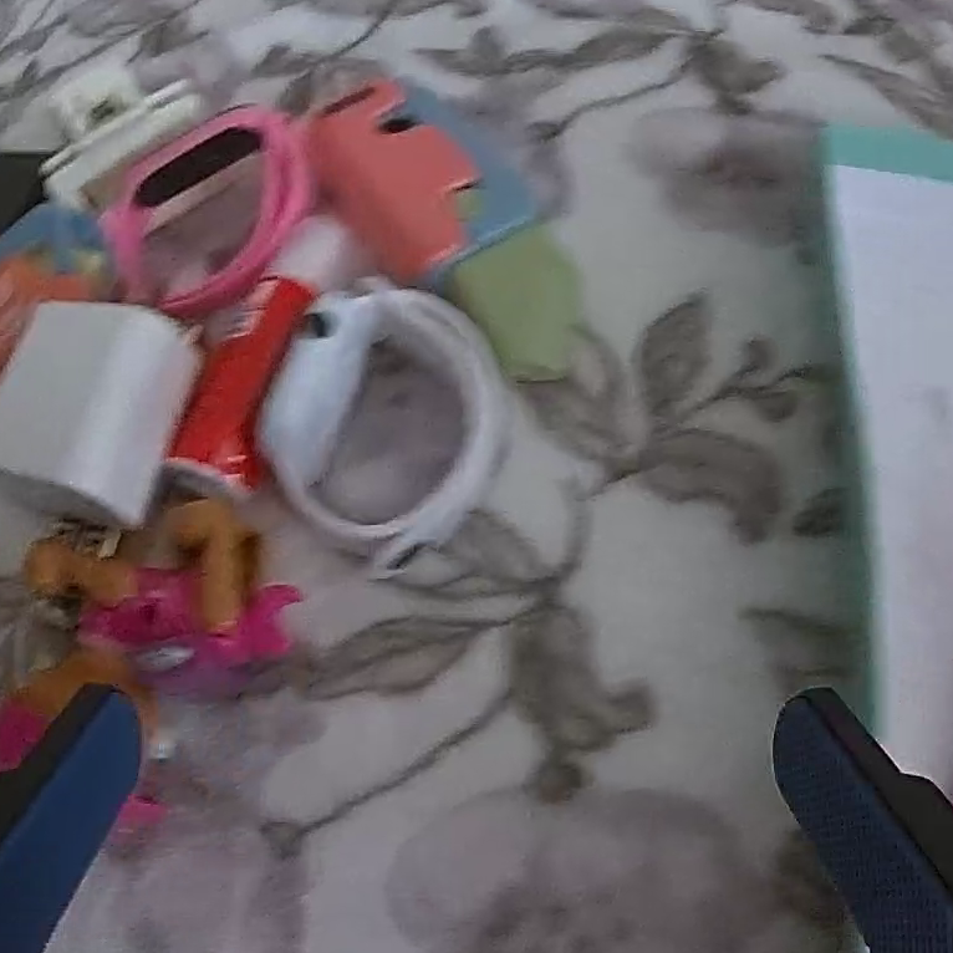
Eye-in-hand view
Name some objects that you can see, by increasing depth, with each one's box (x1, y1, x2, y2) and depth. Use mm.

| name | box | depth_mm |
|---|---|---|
| pink toy figure | [78, 567, 301, 700] | 142 |
| red glue stick | [167, 214, 362, 500] | 159 |
| white plastic part | [42, 65, 210, 212] | 181 |
| pink wristband | [101, 106, 314, 320] | 191 |

